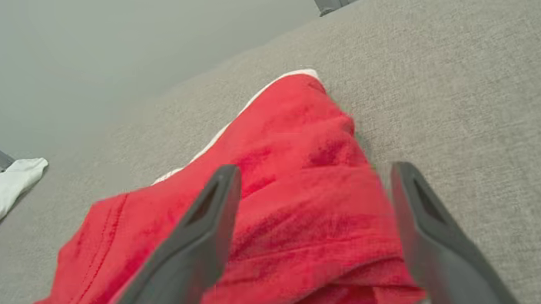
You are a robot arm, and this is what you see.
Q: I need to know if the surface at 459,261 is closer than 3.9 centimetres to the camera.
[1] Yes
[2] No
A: [2]
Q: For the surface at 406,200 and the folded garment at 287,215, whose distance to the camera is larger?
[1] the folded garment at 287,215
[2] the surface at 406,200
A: [1]
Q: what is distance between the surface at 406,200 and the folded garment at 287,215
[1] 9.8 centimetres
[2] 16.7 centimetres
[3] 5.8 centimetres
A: [3]
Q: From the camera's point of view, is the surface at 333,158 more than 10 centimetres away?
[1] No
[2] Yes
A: [2]
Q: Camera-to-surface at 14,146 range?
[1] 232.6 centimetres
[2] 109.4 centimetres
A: [2]
